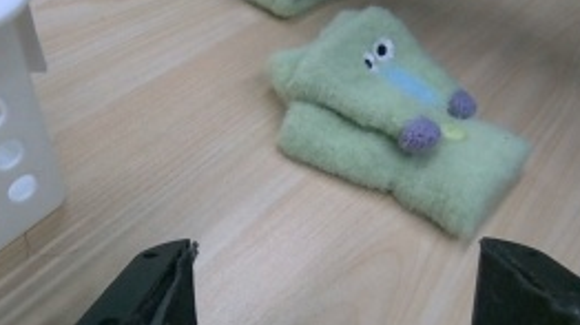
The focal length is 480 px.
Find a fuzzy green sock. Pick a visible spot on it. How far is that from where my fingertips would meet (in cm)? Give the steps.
Where the fingertips would meet: pixel (340, 268), depth ≈ 11.4 cm
Fuzzy green sock: pixel (381, 127), depth ≈ 18.8 cm
Ahead = object depth − fingertip depth = 18.8 − 11.4 = 7.4 cm
Right of the fingertips ≈ 2.3 cm
Down from the fingertips ≈ -5.1 cm
Total distance = √(ahead² + right² + down²) = √(7.4² + 2.3² + (-5.1)²) = 9.3 cm
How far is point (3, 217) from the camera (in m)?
0.143
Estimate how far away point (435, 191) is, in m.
0.183
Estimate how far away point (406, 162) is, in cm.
18.9
